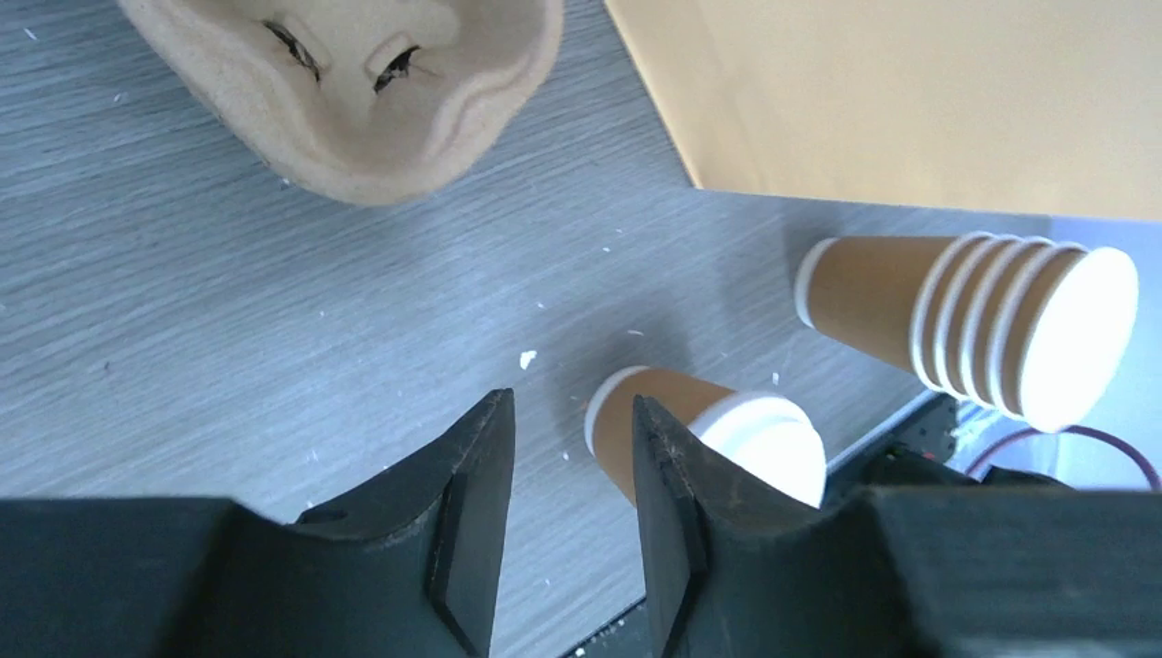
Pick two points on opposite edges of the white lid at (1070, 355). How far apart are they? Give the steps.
True size ≈ 8.6 cm
Edges: (1035, 426), (1122, 252)
Apparent size = √((1122 - 1035)² + (426 - 252)²) = 195 px
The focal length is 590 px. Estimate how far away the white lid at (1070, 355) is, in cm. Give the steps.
Distance = focal length × true size / apparent size = 590 × 8.6 / 195 = 26.0 cm
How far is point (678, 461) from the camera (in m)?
0.10
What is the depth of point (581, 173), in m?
0.28
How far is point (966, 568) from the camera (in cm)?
3.1
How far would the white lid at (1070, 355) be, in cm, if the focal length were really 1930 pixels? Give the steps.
Distance = focal length × true size / apparent size = 1930 × 8.6 / 195 = 85.1 cm
